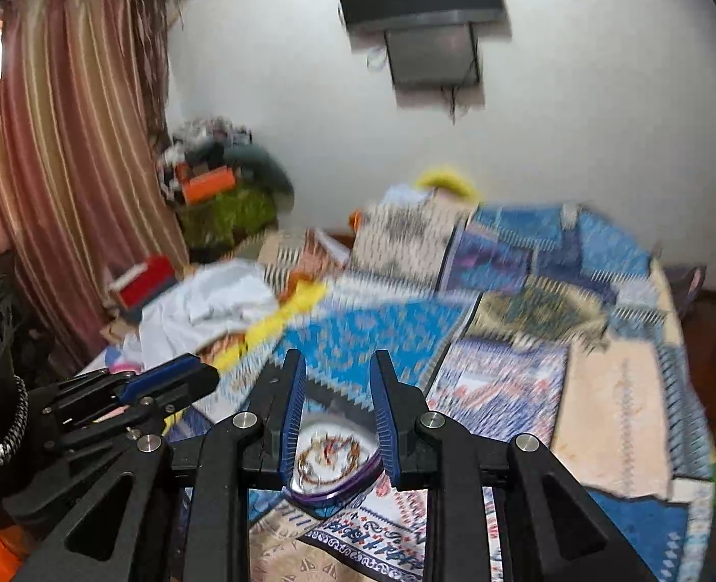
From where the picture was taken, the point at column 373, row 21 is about 103.7 cm away.
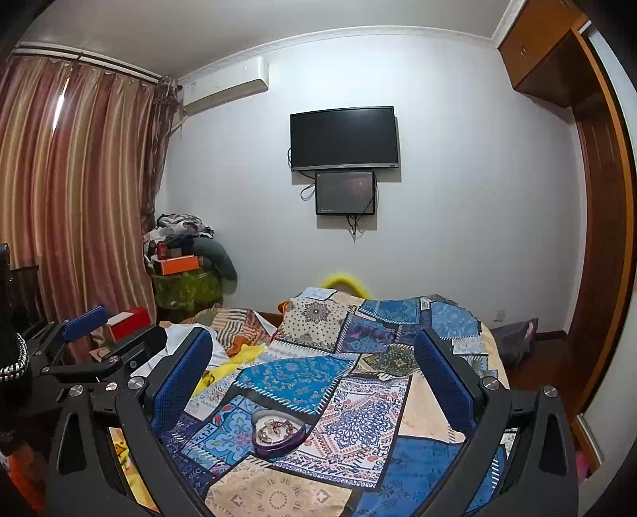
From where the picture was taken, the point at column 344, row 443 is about 31.9 cm away.
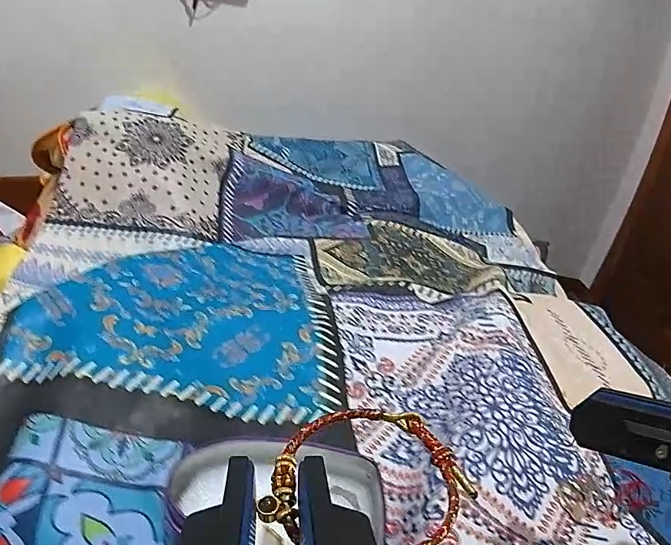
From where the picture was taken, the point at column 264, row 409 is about 27.4 cm away.
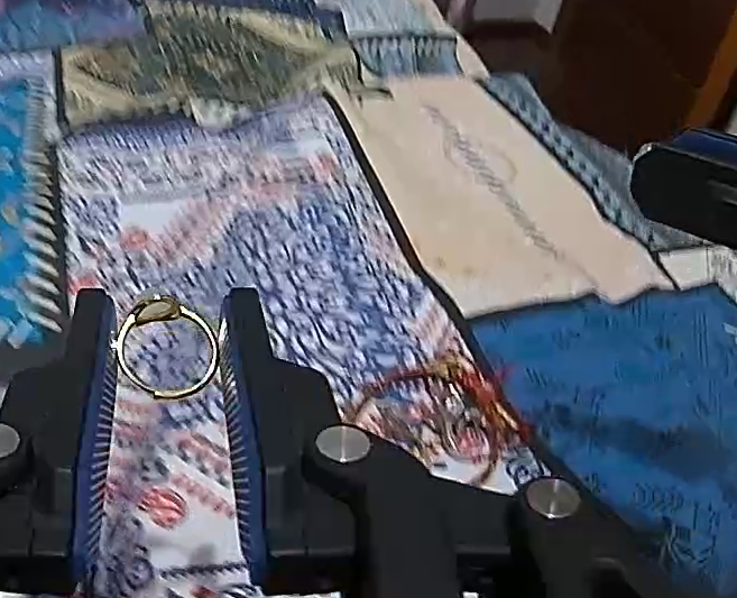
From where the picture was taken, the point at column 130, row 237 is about 33.0 cm away.
